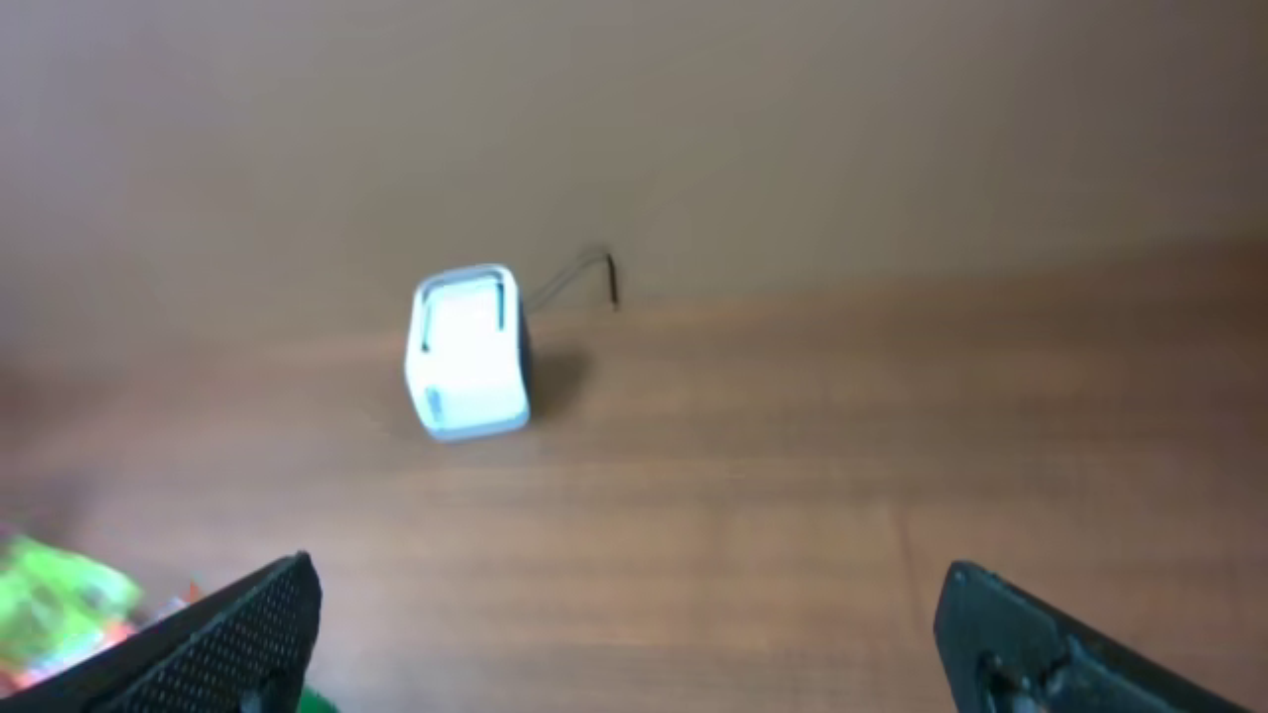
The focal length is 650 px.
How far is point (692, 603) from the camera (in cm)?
34.9
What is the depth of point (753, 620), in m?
0.333
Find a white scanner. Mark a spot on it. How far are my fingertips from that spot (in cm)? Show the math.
Where the fingertips would meet: at (626, 590), depth ≈ 9.5 cm
White scanner: at (468, 357), depth ≈ 50.1 cm
Ahead = object depth - fingertip depth = 50.1 - 9.5 = 40.6 cm
Right of the fingertips ≈ -12.4 cm
Down from the fingertips ≈ -3.3 cm
Straight-line distance = sqrt(ahead^2 + right^2 + down^2) = sqrt(40.6^2 + (-12.4)^2 + (-3.3)^2) = 42.6 cm
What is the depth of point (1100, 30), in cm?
48.4
